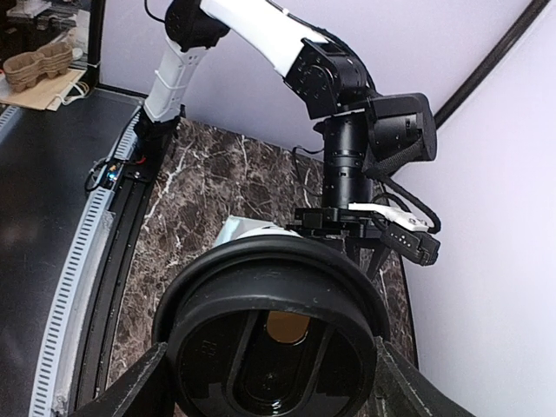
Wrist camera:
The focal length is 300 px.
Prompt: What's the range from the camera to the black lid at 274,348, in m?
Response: Approximately 0.089 m.

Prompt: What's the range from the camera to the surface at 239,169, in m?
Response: Approximately 0.768 m.

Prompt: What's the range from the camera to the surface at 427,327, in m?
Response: Approximately 0.677 m.

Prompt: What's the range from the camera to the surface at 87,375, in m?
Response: Approximately 0.379 m.

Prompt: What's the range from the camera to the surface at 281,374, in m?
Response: Approximately 0.090 m.

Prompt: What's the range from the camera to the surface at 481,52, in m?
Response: Approximately 0.619 m.

